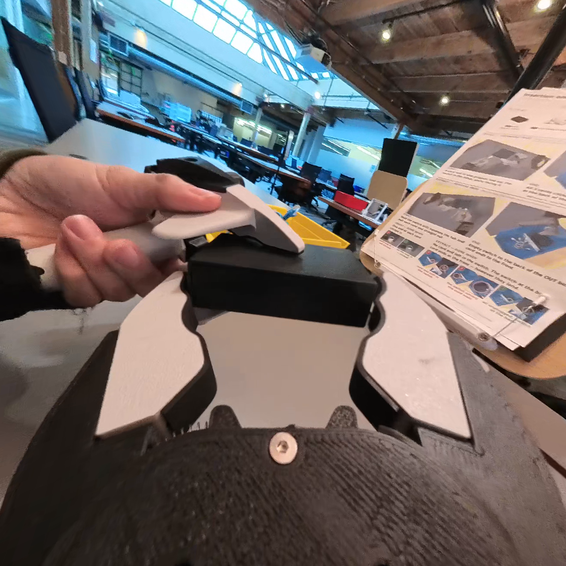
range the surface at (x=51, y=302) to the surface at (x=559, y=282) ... 20 in
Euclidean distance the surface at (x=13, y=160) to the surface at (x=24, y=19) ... 287 in
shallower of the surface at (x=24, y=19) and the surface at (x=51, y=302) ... the surface at (x=51, y=302)
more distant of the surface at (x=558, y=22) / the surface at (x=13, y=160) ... the surface at (x=558, y=22)
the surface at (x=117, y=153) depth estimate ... 32 in
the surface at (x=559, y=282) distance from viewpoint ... 12 in
